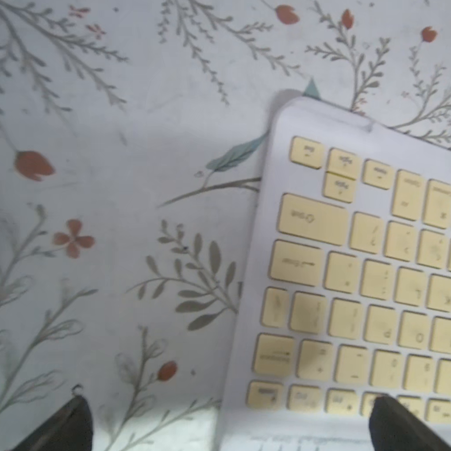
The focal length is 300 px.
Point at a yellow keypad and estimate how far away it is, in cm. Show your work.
Pixel: (347, 310)
Edges: (343, 337), (349, 301)
Size in pixels = √((349 − 343)² + (337 − 301)²) = 36 px
Physical size ≈ 1.4 cm
Depth = focal length × physical size ÷ size in pixels = 300 × 1.4 ÷ 36 = 11.7 cm
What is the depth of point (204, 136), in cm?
10.8
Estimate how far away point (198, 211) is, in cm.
10.7
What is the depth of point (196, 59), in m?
0.11
